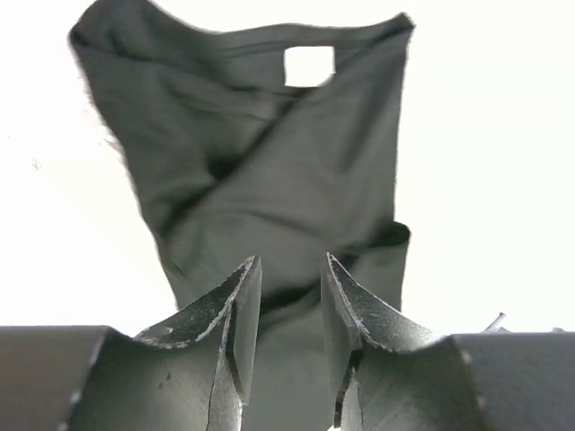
Input: does the camera sit more than 100mm from point (174,144)
Answer in JSON.
Output: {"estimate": true}
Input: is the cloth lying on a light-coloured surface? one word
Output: Yes
Input: Which of the small pale label near (310,65) and point (30,35) is at the greater distance from the camera? Answer in JSON.
Output: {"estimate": "small pale label near (310,65)"}
Input: Is point (214,70) nearer to the point the photo was taken from than point (499,276)? Answer in JSON.
Output: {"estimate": true}
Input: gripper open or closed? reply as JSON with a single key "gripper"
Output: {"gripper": "open"}
Input: Please compare point (463,287) and point (43,20) and say which is nearer to the camera. Answer in JSON.
Output: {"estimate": "point (43,20)"}
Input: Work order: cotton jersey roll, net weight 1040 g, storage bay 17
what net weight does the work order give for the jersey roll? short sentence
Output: The net weight is 1040 g.
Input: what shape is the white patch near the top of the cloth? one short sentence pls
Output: The white patch is roughly square.
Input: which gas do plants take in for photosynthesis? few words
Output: Carbon dioxide
